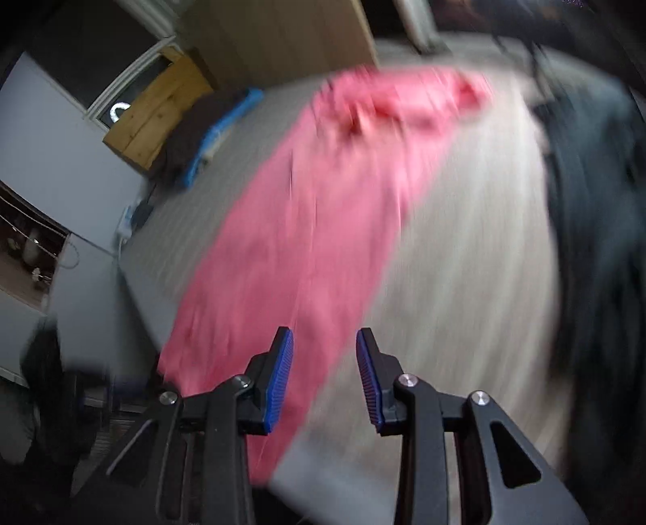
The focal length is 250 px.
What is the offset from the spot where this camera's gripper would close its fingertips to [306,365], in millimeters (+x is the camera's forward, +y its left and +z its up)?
(66, 16, -44)

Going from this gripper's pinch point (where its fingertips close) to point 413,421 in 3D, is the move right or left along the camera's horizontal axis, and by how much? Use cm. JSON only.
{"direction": "right", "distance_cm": 2.4}

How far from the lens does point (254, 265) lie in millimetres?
255

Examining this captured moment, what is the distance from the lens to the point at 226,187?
1.313 feet

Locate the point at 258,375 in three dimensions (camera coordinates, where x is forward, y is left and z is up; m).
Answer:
(0.082, 0.024, -0.039)

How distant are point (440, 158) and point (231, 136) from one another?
1.573ft

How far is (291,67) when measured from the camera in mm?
447

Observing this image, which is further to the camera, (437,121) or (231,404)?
(437,121)

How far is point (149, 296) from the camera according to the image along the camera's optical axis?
387 millimetres

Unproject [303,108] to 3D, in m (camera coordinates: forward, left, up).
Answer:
(0.415, 0.041, 0.314)

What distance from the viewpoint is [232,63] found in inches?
19.37

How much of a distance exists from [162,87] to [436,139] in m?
0.809

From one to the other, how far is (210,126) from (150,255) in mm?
328

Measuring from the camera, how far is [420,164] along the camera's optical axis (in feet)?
0.746

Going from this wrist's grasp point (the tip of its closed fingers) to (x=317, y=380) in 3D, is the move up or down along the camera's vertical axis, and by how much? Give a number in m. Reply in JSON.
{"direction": "down", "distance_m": 0.053}

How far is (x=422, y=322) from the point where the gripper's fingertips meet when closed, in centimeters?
8.4

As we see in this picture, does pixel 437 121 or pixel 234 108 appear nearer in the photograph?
pixel 437 121

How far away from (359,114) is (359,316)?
27.8 cm

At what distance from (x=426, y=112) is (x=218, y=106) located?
0.514 metres

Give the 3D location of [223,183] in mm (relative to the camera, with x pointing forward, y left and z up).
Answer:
(414, 186, 158)

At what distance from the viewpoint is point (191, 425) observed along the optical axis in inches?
2.42

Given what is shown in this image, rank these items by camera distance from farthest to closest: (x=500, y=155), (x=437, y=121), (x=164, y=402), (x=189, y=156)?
(x=189, y=156), (x=437, y=121), (x=500, y=155), (x=164, y=402)

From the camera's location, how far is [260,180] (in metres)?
0.330

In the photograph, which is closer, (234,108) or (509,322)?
(509,322)

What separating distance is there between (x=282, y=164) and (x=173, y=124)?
58.2 cm

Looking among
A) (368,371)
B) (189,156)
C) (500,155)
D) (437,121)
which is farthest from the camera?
(189,156)

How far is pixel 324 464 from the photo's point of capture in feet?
0.497
